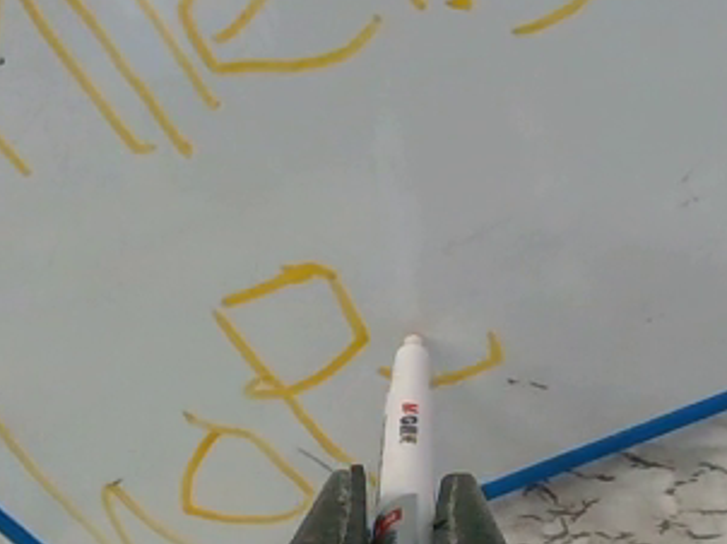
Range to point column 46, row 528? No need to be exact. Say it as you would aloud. two hundred fifty-six millimetres
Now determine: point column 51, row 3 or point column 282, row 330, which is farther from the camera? point column 282, row 330
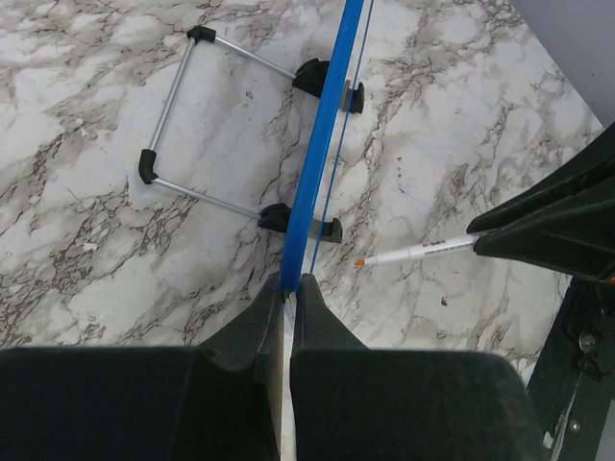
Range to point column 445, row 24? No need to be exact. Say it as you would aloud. four hundred seventy-nine millimetres
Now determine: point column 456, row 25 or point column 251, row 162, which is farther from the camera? point column 456, row 25
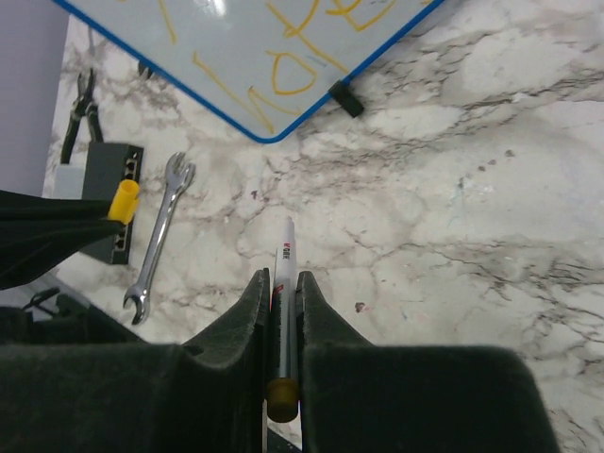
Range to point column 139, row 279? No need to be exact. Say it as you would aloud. four hundred sixty-two millimetres
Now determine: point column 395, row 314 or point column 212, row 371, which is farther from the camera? point column 395, row 314
